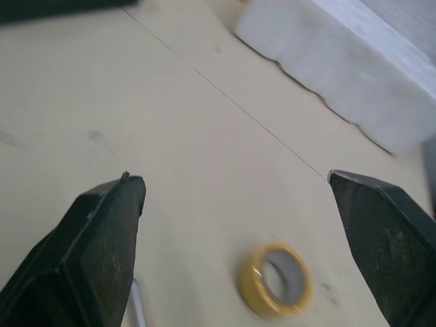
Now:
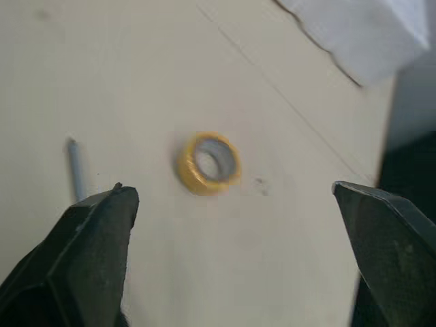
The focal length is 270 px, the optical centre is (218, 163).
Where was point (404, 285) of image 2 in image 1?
on the gripper
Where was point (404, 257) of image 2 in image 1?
on the gripper
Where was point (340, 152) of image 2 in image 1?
hidden
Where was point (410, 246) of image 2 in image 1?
on the gripper
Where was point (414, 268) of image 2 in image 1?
on the gripper
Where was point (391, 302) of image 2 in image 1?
on the gripper
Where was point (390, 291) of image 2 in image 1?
on the gripper
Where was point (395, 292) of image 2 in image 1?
on the gripper
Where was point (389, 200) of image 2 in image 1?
on the gripper
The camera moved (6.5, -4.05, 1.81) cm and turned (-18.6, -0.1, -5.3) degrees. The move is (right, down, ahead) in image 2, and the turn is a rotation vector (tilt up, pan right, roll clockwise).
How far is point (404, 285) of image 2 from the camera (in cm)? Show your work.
In image 1: it moves with the camera, so can't triangulate
Depth ≈ 6.3 cm
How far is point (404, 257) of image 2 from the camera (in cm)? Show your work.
In image 1: it moves with the camera, so can't triangulate
Depth ≈ 6.3 cm
